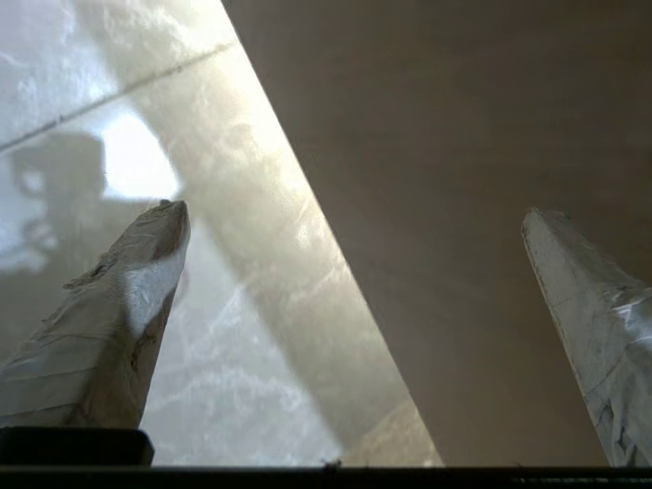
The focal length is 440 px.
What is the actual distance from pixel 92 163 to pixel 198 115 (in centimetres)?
12.0

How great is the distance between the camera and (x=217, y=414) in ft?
1.825

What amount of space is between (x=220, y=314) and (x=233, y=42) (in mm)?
311

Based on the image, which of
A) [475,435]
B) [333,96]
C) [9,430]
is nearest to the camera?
[9,430]

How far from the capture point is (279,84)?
0.916ft

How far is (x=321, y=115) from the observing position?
26.0 cm

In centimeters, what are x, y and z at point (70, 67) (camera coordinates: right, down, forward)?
(-24.7, -17.1, 42.3)

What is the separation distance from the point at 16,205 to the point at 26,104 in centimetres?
9.6

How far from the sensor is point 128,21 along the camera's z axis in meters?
0.435

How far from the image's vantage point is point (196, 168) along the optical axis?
0.489m

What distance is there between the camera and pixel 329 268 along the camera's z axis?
0.585m

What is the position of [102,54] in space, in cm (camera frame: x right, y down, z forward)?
(-22.0, -18.8, 43.2)

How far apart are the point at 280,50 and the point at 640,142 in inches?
7.75

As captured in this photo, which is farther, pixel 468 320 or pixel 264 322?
pixel 264 322

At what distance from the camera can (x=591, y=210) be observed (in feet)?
0.477

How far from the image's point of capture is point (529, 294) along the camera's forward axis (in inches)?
7.73

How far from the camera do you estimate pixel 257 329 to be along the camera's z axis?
1.828ft

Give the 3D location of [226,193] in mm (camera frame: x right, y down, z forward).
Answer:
(-115, -59, 508)

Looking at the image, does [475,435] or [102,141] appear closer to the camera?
[475,435]

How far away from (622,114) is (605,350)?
0.073 m

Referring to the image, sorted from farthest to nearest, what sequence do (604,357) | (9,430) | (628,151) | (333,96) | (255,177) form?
1. (255,177)
2. (333,96)
3. (628,151)
4. (604,357)
5. (9,430)

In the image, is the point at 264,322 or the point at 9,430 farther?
the point at 264,322

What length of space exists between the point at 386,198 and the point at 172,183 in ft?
1.023
